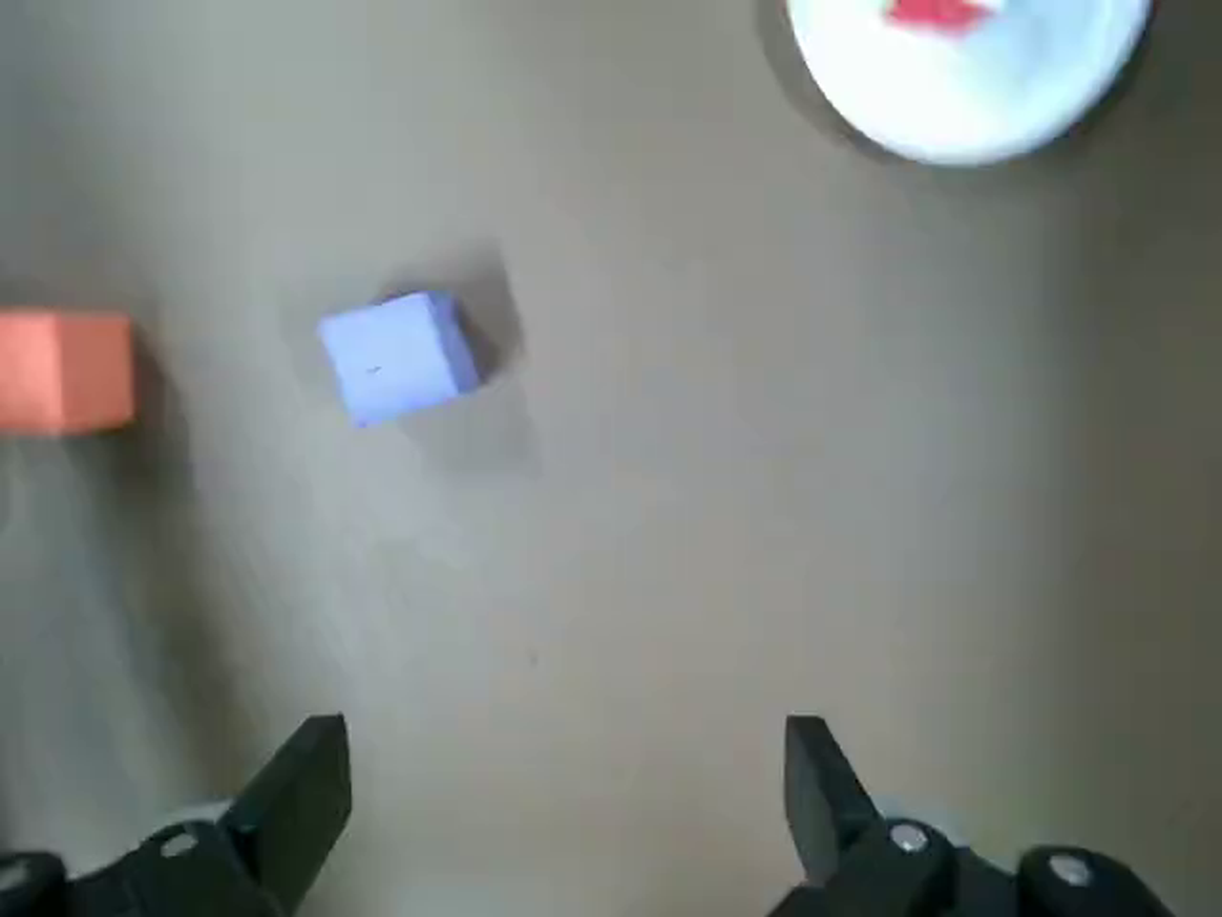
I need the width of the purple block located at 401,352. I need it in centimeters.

About 7.2 cm.

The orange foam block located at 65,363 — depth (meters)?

About 0.401 m.

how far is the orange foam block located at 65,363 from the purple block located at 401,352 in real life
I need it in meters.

About 0.192 m.

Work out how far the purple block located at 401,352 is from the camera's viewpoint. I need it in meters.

About 0.380 m.

